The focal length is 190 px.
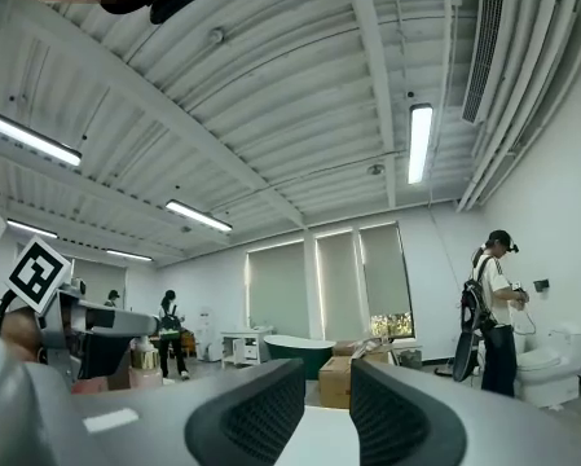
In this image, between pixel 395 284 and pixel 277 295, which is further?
pixel 277 295

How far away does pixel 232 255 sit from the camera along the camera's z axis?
4617 millimetres

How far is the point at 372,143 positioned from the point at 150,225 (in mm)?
4141

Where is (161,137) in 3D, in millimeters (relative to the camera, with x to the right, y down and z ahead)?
(-1384, -1023, 1879)

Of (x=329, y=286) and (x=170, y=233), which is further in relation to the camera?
(x=170, y=233)

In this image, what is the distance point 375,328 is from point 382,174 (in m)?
2.462

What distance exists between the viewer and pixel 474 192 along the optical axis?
6.848 ft

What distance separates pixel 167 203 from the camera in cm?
251.9

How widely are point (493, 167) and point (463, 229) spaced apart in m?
1.295

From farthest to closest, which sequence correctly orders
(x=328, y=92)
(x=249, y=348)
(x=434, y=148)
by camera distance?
(x=249, y=348) > (x=434, y=148) > (x=328, y=92)

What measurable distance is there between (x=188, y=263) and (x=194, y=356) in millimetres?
2472

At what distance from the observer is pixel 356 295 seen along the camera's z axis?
122.07 inches

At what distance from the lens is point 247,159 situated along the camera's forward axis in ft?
7.716

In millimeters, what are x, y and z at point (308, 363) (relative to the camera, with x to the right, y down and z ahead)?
(211, 1887, 2469)

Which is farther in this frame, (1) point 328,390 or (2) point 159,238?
(2) point 159,238

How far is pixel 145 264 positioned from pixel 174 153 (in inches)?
190.96

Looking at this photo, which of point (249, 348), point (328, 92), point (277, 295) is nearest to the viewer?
point (328, 92)

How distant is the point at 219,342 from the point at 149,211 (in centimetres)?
298.4

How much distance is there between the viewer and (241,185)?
110.24 inches

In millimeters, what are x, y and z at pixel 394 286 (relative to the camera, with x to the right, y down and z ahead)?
(1706, 870, 2861)

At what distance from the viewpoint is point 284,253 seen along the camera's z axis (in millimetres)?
4056

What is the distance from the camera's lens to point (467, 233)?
242.3 centimetres

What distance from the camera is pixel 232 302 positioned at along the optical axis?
421.0 centimetres
